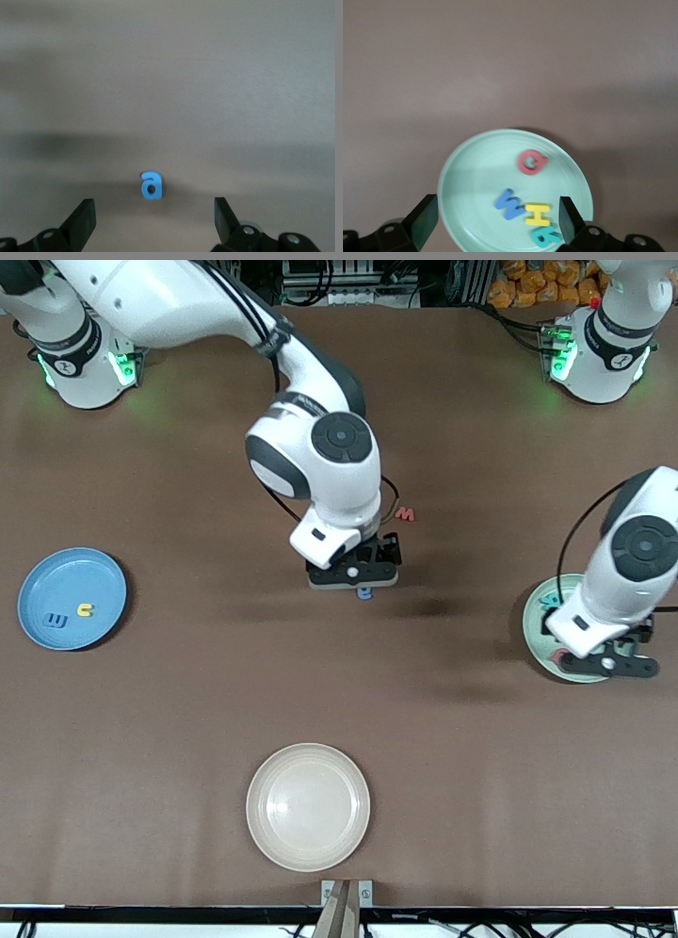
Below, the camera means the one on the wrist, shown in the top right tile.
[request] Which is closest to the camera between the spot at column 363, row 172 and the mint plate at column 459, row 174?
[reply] The mint plate at column 459, row 174
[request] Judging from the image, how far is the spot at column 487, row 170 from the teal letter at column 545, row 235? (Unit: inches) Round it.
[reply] Approximately 5 in
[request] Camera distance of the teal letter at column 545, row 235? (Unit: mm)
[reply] Approximately 271 mm
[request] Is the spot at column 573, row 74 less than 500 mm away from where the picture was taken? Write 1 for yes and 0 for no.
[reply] 1
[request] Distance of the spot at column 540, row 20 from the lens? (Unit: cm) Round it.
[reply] Approximately 25 cm
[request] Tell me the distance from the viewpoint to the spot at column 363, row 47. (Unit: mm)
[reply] Approximately 305 mm
